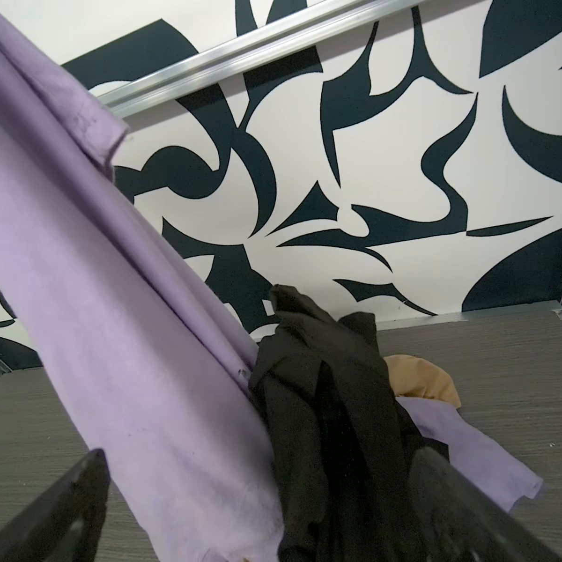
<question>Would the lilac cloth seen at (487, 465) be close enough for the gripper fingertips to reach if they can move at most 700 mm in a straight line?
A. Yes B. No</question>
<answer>A</answer>
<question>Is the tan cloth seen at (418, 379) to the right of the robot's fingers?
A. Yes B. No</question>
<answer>A</answer>
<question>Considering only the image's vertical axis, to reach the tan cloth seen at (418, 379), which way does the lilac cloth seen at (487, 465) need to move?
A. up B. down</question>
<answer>A</answer>
